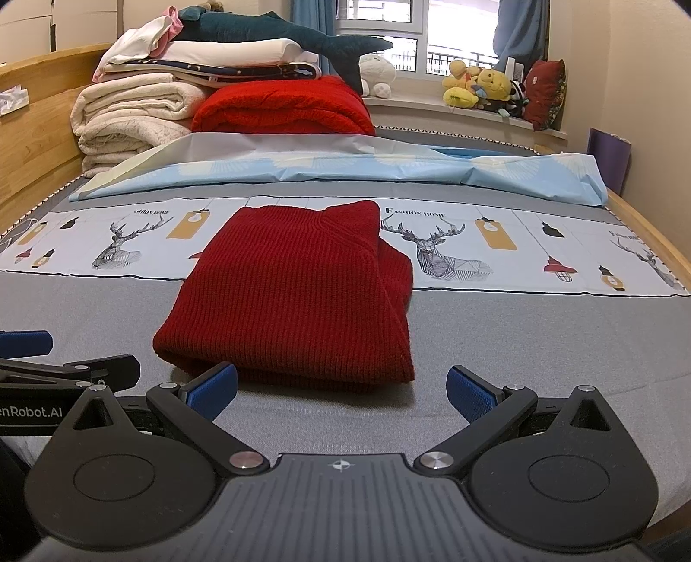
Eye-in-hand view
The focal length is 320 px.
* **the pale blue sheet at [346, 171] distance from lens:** 79.4 centimeters.
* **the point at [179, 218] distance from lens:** 62.2 centimeters.
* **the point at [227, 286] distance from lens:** 31.7 centimeters.
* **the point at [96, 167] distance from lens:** 91.6 centimeters.
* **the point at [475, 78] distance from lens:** 121.3 centimeters.
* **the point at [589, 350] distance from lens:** 33.7 centimeters.
